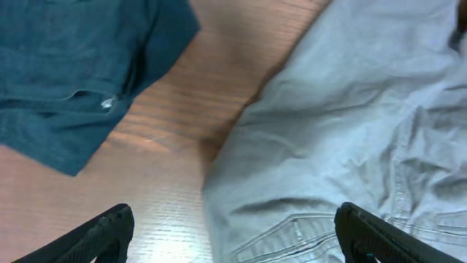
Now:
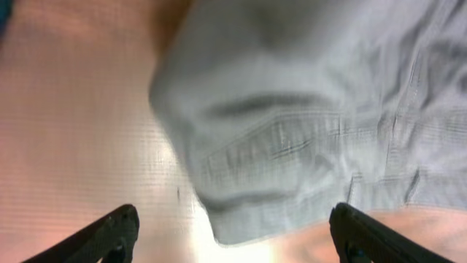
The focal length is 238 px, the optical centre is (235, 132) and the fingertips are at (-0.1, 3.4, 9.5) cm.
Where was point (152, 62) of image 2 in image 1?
[200, 171]
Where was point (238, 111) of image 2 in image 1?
[262, 210]
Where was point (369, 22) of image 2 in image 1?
[353, 145]
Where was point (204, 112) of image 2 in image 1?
[236, 211]
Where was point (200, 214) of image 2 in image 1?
out of view
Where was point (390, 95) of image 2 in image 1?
[383, 199]
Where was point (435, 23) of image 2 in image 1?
[401, 145]
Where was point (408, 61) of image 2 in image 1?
[389, 173]
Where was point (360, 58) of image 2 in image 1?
[352, 171]
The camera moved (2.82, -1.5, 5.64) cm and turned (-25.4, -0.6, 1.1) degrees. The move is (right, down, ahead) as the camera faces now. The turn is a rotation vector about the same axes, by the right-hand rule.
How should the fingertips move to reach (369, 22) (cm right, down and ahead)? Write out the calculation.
Same point in image 1: (353, 145)
Lens distortion: small, but the shift is too small to rely on once the turn is undone
Estimated depth ≈ 19.1 cm
Right of the camera ≈ 10.9 cm
Down from the camera ≈ -8.9 cm
From the fingertips = (right, down, depth) − fingertips = (10.9, -8.9, 19.1) − (-0.1, 3.4, 9.5) = (11.0, -12.3, 9.6) cm
Between the fingers? no
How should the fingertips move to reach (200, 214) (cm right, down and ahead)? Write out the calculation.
Same point in image 1: out of view, so can't triangulate
Estimated depth ≈ 23.7 cm
Right of the camera = (x − centre x) × depth / focal length = (200 − 235) × 23.7 / 238 = -3.5 cm
Down from the camera = (y − centre y) × depth / focal length = (214 − 132) × 23.7 / 238 = 8.2 cm
From the fingertips = (right, down, depth) − fingertips = (-3.5, 8.2, 23.7) − (-0.1, 3.4, 9.5) = (-3.4, 4.8, 14.2) cm
Between the fingers? no
